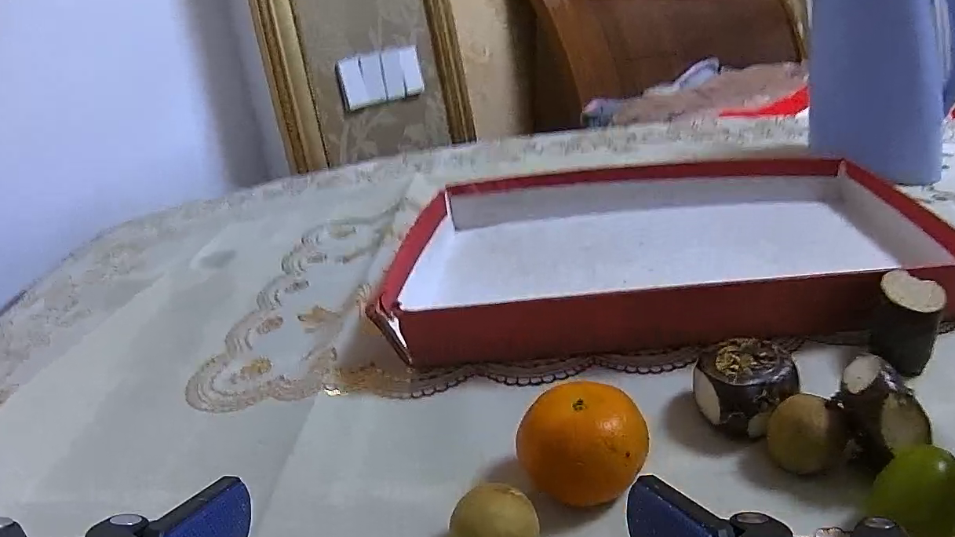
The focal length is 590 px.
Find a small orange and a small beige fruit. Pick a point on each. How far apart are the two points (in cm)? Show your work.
Small orange: at (583, 440), depth ≈ 17.2 cm
Small beige fruit: at (495, 529), depth ≈ 15.7 cm
Difference in the image plane ≈ 3.6 cm
Depth difference = 17.2 − 15.7 = 1.5 cm
Total distance = √(difference in the image plane² + depth difference²) = √(3.6² + 1.5²) = 3.9 cm
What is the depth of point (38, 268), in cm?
77.4
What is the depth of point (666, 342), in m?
0.247
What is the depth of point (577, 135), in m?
0.669
